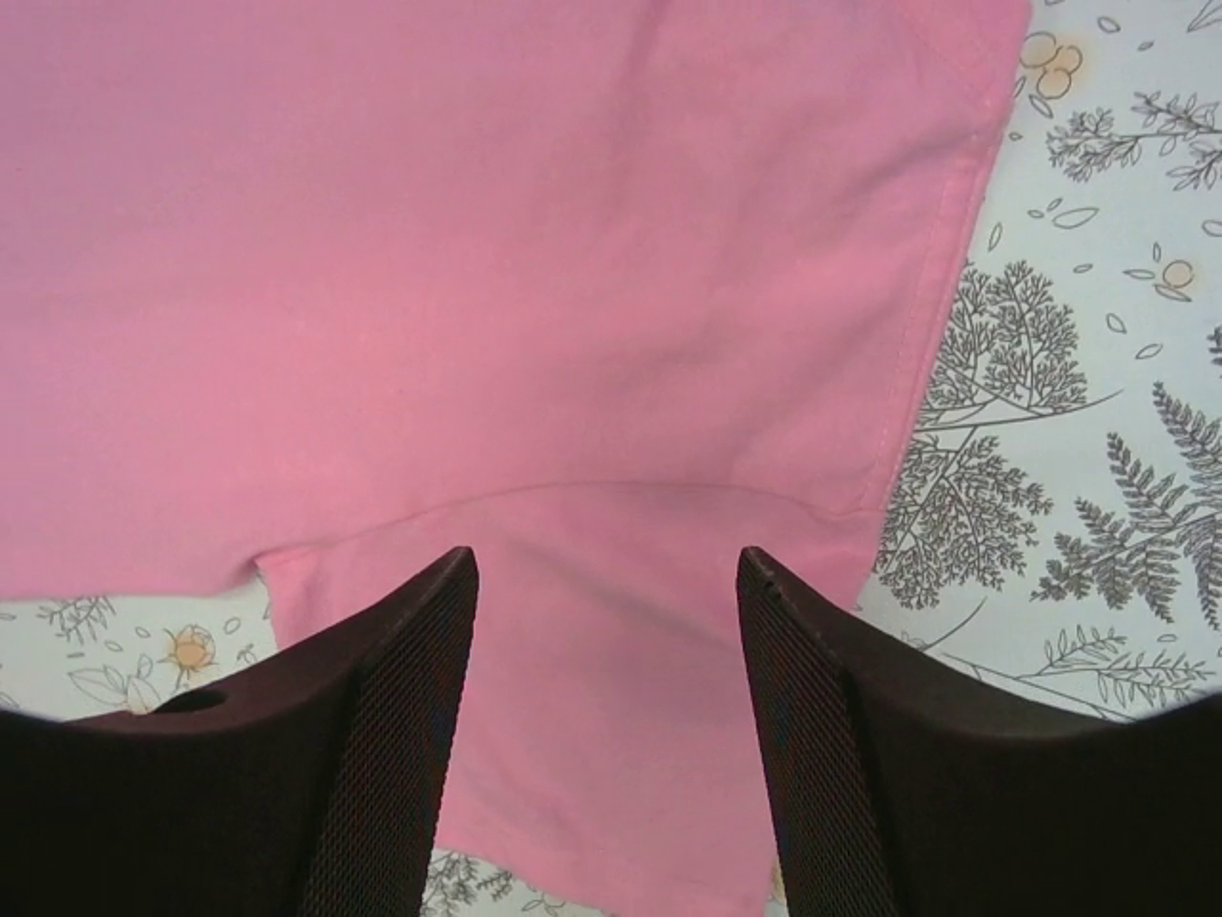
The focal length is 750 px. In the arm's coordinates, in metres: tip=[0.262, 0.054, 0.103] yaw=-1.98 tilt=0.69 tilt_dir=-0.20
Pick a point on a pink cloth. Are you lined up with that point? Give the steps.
Pink cloth: at (566, 287)
Spot straight below the gripper: (657, 470)
Error right in the picture ~ -0.029 m
Error up in the picture ~ 0.056 m
Picture right, in the arm's axes = (cos(yaw), sin(yaw)) = (cos(-1.98), sin(-1.98)) = (-0.398, -0.917)
Picture up, in the arm's axes = (-sin(yaw), cos(yaw)) = (0.917, -0.398)
Move = error right * picture right + error up * picture up = -0.029 * (-0.398, -0.917) + 0.056 * (0.917, -0.398) = (0.063, 0.004) m
Target = tip + move = (0.262, 0.054) + (0.063, 0.004) = (0.325, 0.058) m
Distance to move = sqrt(0.063**2 + 0.004**2) = 0.063 m
Lined up (within 0.02 m)? 0.063 >= 0.02, so no
